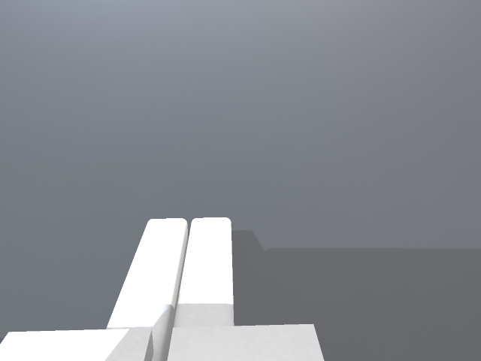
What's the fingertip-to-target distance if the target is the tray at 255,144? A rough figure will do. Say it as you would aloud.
three centimetres
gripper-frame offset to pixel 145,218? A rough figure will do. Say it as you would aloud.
one centimetre to the left, then zero centimetres up, then two centimetres forward
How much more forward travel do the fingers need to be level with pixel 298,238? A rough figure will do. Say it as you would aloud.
two centimetres
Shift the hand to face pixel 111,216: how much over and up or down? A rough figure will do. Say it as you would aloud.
two centimetres to the left, then zero centimetres up
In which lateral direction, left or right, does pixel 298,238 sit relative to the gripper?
right
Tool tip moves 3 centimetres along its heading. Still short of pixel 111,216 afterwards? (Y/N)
N
